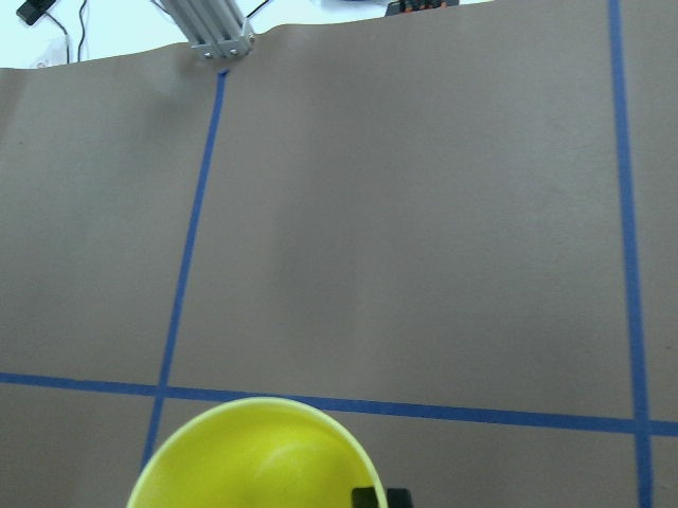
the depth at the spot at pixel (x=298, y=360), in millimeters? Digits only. 431
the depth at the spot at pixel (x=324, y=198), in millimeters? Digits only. 476
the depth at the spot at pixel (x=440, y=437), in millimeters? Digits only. 381
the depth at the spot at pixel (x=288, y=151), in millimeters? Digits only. 505
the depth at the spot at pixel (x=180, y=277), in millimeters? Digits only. 489
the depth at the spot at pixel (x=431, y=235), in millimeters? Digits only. 436
